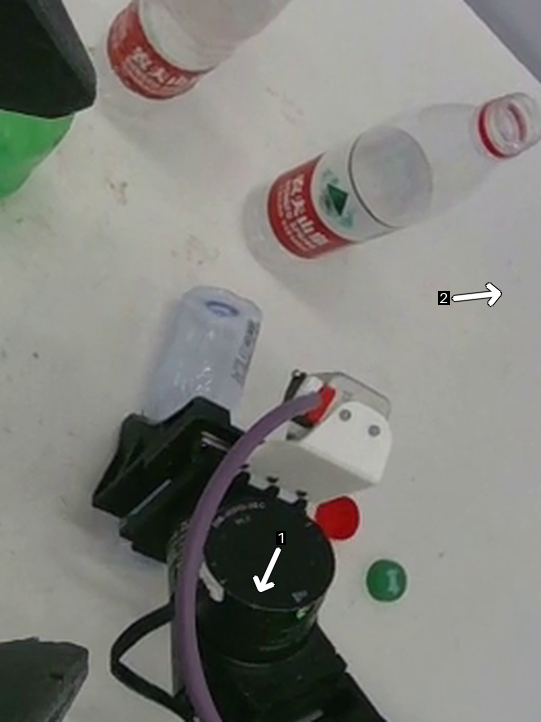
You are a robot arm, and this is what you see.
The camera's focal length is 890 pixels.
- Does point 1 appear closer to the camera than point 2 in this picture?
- yes
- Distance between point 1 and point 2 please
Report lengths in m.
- 0.485 meters
